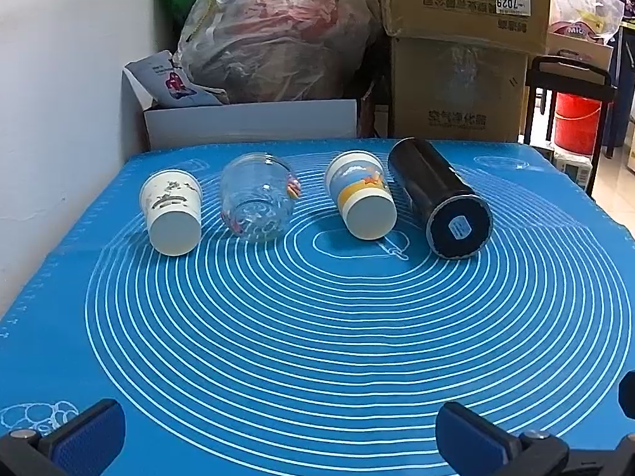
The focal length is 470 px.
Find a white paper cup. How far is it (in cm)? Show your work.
Pixel: (171, 210)
Edges: (142, 212), (201, 212)
Size in the image = 201 - 142 = 59 px
Actual size: about 5.8 cm
Distance from the camera = focal length * actual size / size in the image = 470 * 5.8 / 59 = 46.2 cm
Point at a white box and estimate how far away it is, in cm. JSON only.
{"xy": [250, 123], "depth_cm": 73.3}
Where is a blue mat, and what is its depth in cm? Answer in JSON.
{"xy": [345, 335], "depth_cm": 35.0}
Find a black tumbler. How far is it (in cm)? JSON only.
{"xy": [440, 199], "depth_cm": 40.0}
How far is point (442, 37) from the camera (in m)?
0.614
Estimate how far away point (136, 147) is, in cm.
77.1
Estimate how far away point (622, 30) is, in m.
1.669
